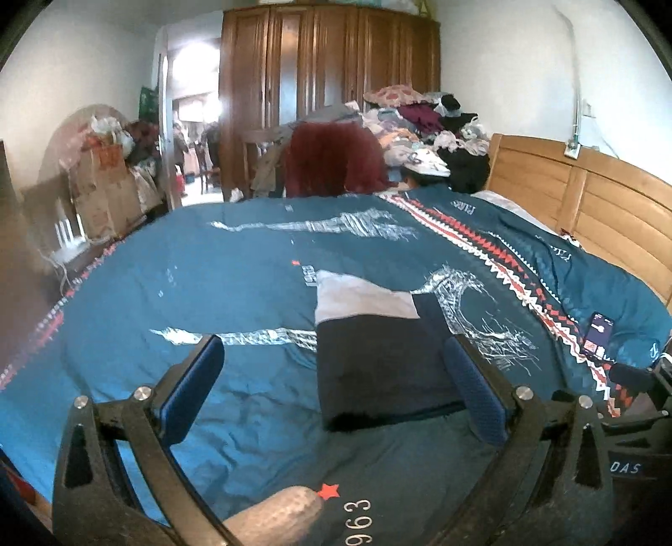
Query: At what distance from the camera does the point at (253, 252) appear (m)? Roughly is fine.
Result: 0.74 metres from the camera.
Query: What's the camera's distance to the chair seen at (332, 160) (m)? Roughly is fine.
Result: Depth: 1.43 metres.
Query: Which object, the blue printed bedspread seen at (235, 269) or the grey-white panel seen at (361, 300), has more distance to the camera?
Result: The more distant is the blue printed bedspread.
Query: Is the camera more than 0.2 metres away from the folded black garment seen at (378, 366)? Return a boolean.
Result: true
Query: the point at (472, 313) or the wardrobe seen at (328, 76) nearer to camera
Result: The point at (472, 313) is nearer.
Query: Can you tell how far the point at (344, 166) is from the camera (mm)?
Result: 1450 millimetres or so.
